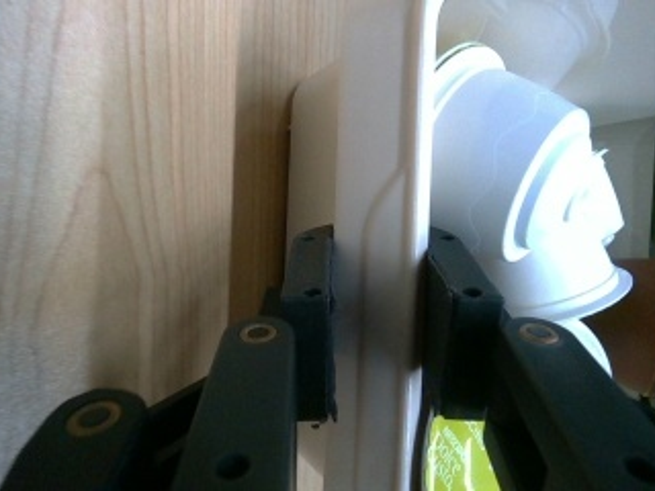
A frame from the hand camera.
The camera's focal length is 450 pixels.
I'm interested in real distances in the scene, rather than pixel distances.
I want to know how far pixel (547, 281) is from pixel (357, 156). A rough figure will do.
Around 2 in.
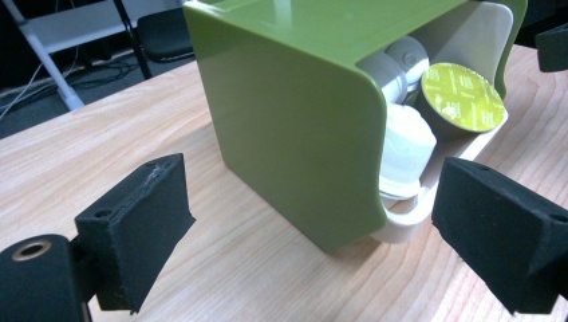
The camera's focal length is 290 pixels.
I want to know how far pixel (436, 120) is from pixel (78, 46). A rough figure will do.
Around 80 in.
